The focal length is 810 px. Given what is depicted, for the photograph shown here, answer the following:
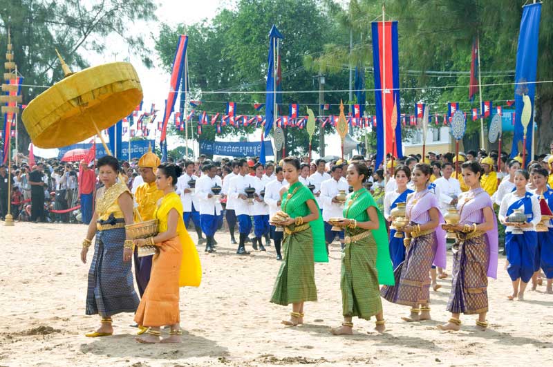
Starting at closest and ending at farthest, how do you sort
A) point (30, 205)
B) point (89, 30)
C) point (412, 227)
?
point (412, 227) < point (30, 205) < point (89, 30)

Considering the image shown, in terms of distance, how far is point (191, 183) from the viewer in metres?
17.1

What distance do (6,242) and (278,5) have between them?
32.2 m

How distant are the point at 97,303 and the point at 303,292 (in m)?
2.06

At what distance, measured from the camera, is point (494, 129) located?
57.0 ft

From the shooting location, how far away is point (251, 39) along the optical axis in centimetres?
4781

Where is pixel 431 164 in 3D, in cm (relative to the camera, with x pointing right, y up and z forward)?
(280, 35, 1463)

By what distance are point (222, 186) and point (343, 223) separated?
9179mm

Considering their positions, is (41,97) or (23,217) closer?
(41,97)

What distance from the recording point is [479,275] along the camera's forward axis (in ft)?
25.9

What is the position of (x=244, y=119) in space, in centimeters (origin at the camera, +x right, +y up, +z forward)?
(-135, 267, 3400)

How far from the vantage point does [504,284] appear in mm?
11688

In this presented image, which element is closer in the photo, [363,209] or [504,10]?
[363,209]

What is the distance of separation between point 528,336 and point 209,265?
6888mm

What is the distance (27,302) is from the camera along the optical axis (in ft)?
32.1

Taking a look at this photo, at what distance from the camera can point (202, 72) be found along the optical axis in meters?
55.4

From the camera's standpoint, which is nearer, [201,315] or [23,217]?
[201,315]

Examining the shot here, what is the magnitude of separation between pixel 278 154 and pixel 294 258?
103 ft

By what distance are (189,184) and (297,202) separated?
29.5 feet

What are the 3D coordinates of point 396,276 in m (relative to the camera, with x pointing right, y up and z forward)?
(1.27, -0.98, 8.61)

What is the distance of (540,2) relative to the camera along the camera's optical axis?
1711cm

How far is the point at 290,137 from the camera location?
47250 mm

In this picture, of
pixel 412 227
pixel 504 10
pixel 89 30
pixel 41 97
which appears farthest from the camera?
pixel 89 30
